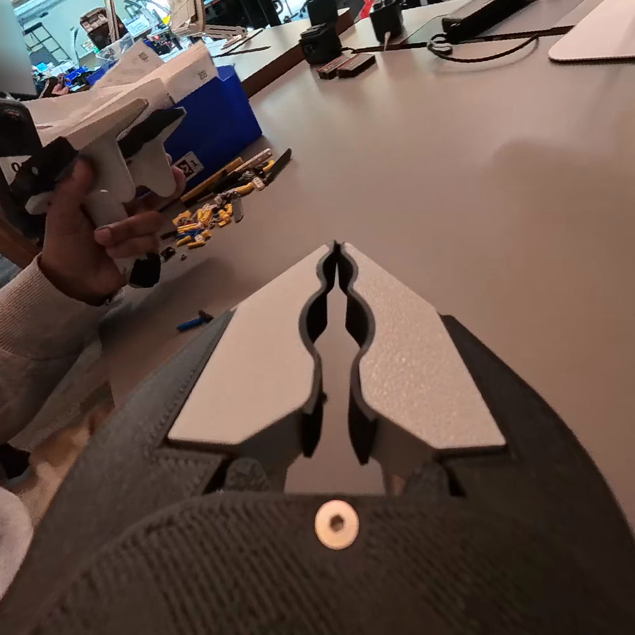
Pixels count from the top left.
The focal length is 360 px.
Input: Need the closer of pixel [366, 452] and pixel [528, 313] to the camera. Format: JSON
Output: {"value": "pixel [366, 452]"}
Input: Roughly how far is pixel [185, 558] from pixel [42, 508] in the actual scene? Answer in mm. Format: JSON
Output: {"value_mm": 306}
Input: What's the z-distance of pixel [42, 508] from the camera? Answer in mm. Format: JSON
Output: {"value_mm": 283}
Input: Please report the distance between the lens and pixel [19, 247]. Answer in mm. Format: JSON
Output: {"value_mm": 1622}
Input: Which sits closer to the camera, pixel [71, 167] or pixel [185, 558], in this frame? Format: JSON
Output: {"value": "pixel [185, 558]"}
Input: how far is pixel [71, 167] from pixel [366, 452] in real life
Answer in mm. Format: JSON
Output: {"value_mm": 312}
Input: Give me the direct distance from pixel [19, 247] to pixel [375, 46]. Answer in mm. Format: JSON
Output: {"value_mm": 1742}
